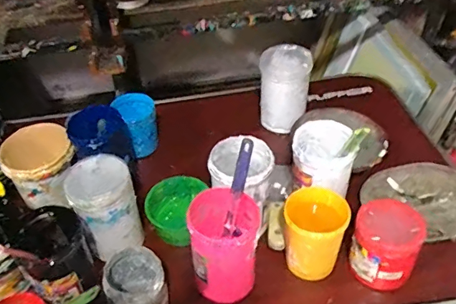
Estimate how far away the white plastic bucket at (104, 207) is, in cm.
72.4
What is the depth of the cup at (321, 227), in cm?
69.1
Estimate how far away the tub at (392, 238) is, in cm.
68.0
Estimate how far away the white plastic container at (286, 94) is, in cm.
93.4
